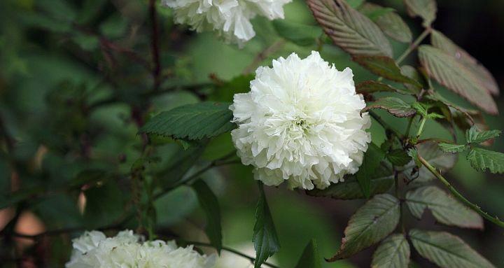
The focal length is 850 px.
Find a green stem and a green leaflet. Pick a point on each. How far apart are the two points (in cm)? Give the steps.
Green stem: pixel (414, 45), depth ≈ 37.4 cm
Green leaflet: pixel (192, 121), depth ≈ 32.5 cm
Offset across the image ≈ 10.0 cm
Depth offset = 37.4 - 32.5 = 4.9 cm
Distance = √(offset across the image² + depth offset²) = √(10.0² + 4.9²) = 11.1 cm
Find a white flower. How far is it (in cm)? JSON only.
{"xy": [301, 124], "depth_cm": 30.9}
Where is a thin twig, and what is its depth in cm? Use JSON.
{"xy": [385, 124], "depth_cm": 33.1}
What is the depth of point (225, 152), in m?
0.380
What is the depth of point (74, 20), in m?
0.462
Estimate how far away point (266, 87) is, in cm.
30.5
